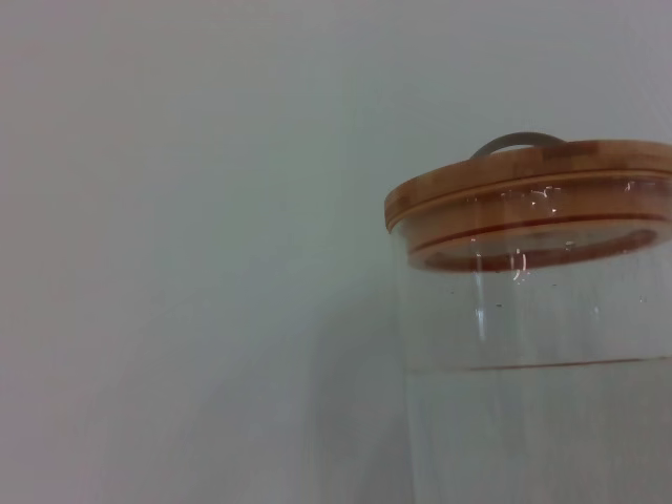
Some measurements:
**Question:** If you measured straight from the spot at pixel 263,311 to the spot at pixel 202,193 with a ruler, what would you get in mm? Leave out the unit.
**Answer:** 92

**Question:** Can you measure the spot at pixel 492,130 to the wooden lid at 525,188 in mm? Leave out the unit.
**Answer:** 211

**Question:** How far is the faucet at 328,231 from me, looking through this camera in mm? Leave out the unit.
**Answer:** can't see any faucet

